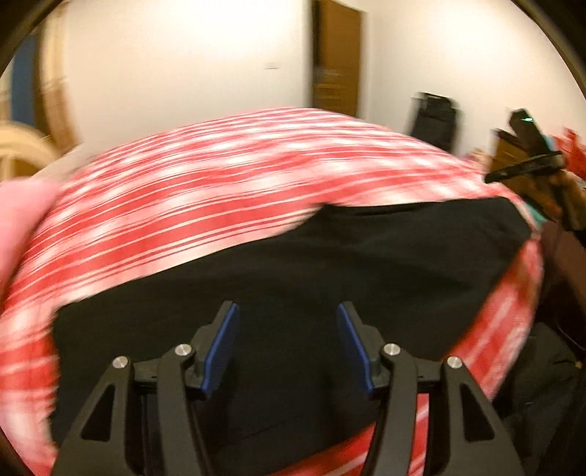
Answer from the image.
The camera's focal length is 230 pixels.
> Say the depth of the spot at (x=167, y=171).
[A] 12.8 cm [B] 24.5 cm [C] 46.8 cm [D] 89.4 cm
[C] 46.8 cm
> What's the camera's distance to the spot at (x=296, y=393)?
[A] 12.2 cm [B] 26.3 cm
[A] 12.2 cm
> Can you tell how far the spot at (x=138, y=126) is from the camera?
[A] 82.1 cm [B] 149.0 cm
[B] 149.0 cm
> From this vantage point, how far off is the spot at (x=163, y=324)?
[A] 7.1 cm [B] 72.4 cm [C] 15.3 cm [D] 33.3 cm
[C] 15.3 cm
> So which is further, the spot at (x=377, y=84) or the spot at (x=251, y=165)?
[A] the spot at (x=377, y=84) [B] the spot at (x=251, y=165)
[A] the spot at (x=377, y=84)
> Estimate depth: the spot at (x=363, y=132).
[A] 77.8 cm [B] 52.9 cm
[A] 77.8 cm
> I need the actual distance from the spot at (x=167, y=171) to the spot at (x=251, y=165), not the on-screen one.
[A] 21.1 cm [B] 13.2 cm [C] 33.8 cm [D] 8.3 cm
[A] 21.1 cm
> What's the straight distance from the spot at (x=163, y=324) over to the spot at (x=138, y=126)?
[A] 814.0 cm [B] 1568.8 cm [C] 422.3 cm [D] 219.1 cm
[D] 219.1 cm
